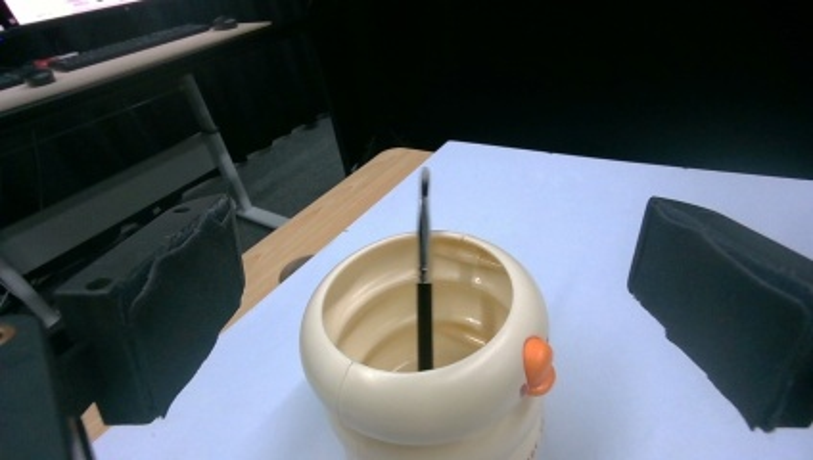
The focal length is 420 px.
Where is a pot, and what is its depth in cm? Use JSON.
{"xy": [422, 382], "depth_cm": 14.1}
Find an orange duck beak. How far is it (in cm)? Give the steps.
Location: (537, 367)
Endpoints: (538, 338), (538, 395)
Size in the image = 395 - 338 = 57 px
Actual size: about 2.1 cm
Distance from the camera = focal length * actual size / size in the image = 420 * 2.1 / 57 = 15.5 cm
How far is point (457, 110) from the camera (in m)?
1.209
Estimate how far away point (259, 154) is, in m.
2.358
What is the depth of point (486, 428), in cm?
15.0
